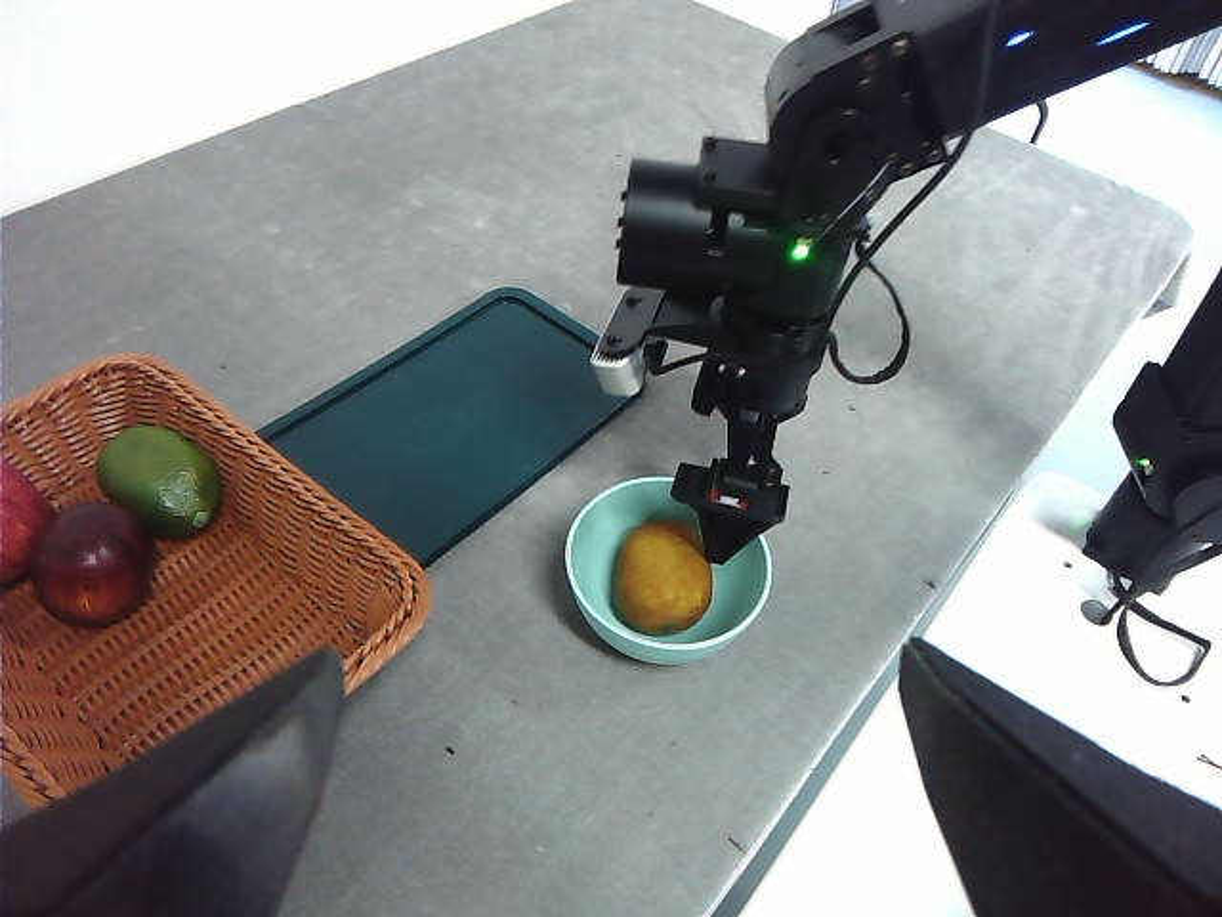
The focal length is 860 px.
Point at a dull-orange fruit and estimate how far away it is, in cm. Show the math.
Pixel: (663, 579)
Opposite edges: (613, 577), (711, 577)
Apparent size = 711 - 613 = 98 px
Real size ≈ 5.8 cm
Depth = focal length × real size / apparent size = 860 × 5.8 / 98 = 50.9 cm
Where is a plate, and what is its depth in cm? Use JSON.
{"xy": [449, 409], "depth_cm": 63.3}
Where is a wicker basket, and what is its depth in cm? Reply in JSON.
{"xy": [212, 619], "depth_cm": 50.1}
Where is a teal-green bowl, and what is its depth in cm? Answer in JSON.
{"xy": [594, 595], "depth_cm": 52.7}
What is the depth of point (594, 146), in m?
0.89
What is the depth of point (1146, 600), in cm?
57.1
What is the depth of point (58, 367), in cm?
63.0
